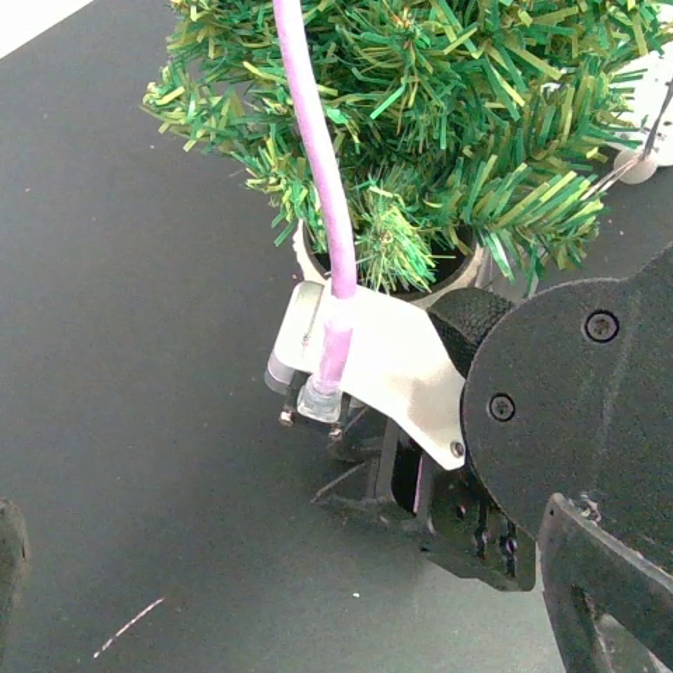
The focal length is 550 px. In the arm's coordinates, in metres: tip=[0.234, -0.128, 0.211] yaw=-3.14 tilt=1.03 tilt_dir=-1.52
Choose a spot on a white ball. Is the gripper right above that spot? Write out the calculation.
White ball: pixel (647, 167)
Where the gripper would land: (320, 639)
Error right in the image ~ 0.243 m
Error up in the image ~ 0.298 m
Image right, in the arm's axes = (cos(yaw), sin(yaw)) = (cos(-3.14), sin(-3.14)) = (-1.000, -0.002)
Image up, in the arm's axes = (-sin(yaw), cos(yaw)) = (0.002, -1.000)
Move = error right * image right + error up * image up = 0.243 * (-1.000, -0.002) + 0.298 * (0.002, -1.000) = (-0.242, -0.298) m
Goal = tip + move = (0.234, -0.128) + (-0.242, -0.298) = (-0.008, -0.426) m
Distance to move = sqrt((-0.242)**2 + (-0.298)**2) = 0.384 m
Lined up (within 0.02 m)? 0.384 >= 0.02, so no
